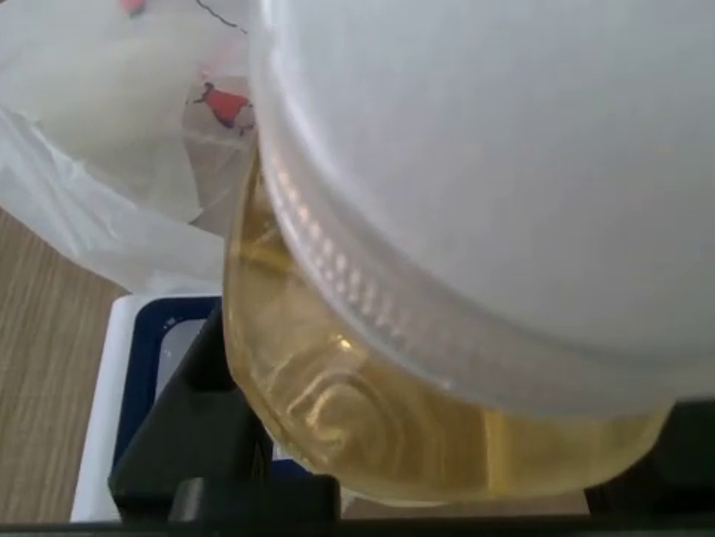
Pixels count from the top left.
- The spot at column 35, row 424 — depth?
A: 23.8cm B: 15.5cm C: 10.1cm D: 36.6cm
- A
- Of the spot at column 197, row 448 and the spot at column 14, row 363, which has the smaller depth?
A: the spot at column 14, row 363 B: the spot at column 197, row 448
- B
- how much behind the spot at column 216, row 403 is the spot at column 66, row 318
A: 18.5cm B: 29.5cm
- A
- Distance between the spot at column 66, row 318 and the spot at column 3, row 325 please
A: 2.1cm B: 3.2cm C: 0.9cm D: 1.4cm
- B
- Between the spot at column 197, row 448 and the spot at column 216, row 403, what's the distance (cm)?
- 0.8cm
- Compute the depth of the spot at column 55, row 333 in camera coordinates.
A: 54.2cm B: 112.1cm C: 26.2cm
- C
